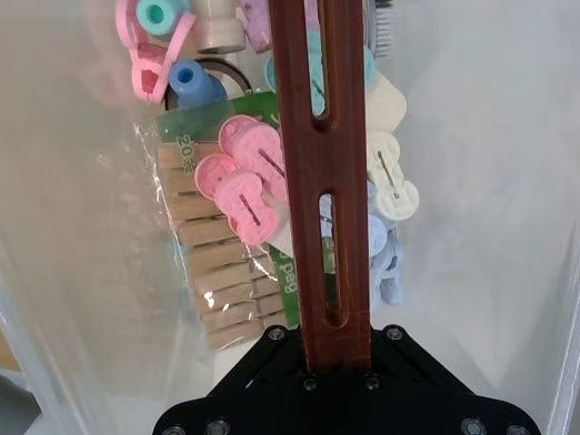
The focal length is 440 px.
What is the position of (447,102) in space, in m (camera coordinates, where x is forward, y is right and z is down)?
(0.317, 0.114, -0.083)

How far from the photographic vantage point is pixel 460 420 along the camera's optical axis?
0.108 m

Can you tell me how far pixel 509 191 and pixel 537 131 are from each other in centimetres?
4.9

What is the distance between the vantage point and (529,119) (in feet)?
1.046

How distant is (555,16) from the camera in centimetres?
28.0

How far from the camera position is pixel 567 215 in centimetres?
34.8

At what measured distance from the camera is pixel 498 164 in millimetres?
333

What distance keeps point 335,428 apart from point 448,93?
0.271m

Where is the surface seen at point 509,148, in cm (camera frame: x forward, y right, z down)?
(32.9, 16.7, -5.3)

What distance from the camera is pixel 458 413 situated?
0.110 metres

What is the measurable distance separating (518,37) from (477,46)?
26mm

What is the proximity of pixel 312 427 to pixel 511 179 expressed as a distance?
296 millimetres

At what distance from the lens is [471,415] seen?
4.30 inches

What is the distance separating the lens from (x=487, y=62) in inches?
11.89

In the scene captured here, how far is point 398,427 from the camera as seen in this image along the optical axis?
10.7 cm

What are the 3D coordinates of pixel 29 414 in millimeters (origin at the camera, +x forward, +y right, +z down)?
(481, -291, 221)
